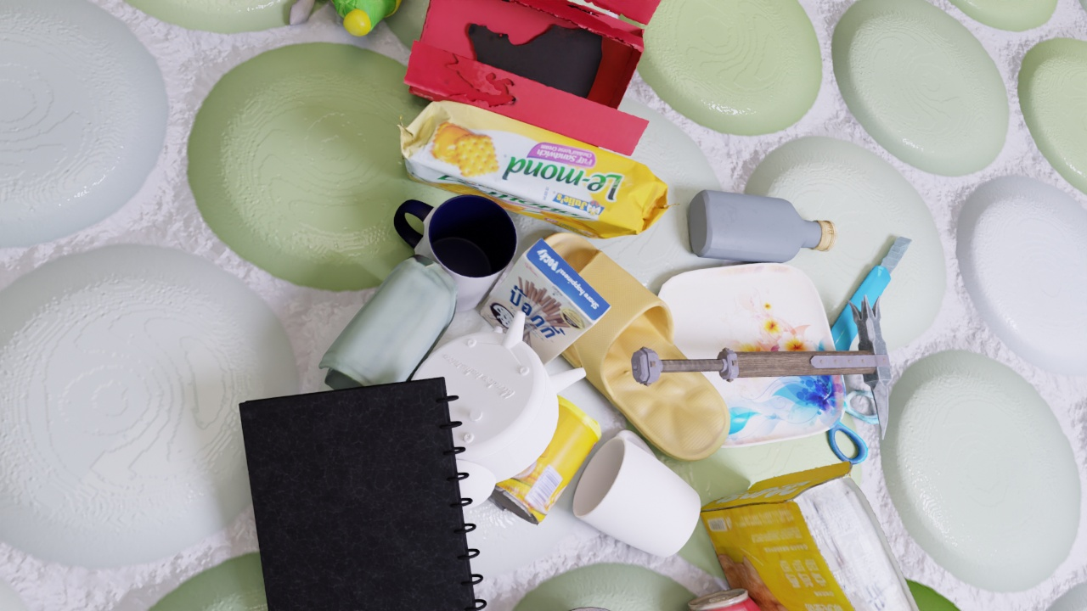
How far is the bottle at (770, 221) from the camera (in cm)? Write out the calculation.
Endpoints: (687, 221), (834, 238)
Real span ≈ 16.0 cm
Span in the image = √((834 − 687)² + (238 − 221)²) = 148 px
Focal length ≈ 780 px
Distance = focal length × real span / span in the image = 780 × 16.0 / 148 = 84.3 cm
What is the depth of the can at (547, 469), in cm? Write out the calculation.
Endpoints: (583, 410), (512, 512)
Real span ≈ 11.0 cm
Span in the image = √((583 − 512)² + (512 − 410)²) = 124 px
Distance = focal length × real span / span in the image = 780 × 11.0 / 124 = 69.2 cm
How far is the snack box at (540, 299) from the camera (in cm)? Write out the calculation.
Endpoints: (508, 270), (577, 339)
Real span ≈ 8.6 cm
Span in the image = √((577 − 508)² + (339 − 270)²) = 98 px
Distance = focal length × real span / span in the image = 780 × 8.6 / 98 = 68.4 cm
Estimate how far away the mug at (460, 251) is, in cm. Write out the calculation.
Endpoints: (406, 200), (482, 300)
Real span ≈ 11.4 cm
Span in the image = √((482 − 406)² + (300 − 200)²) = 126 px
Distance = focal length × real span / span in the image = 780 × 11.4 / 126 = 70.6 cm
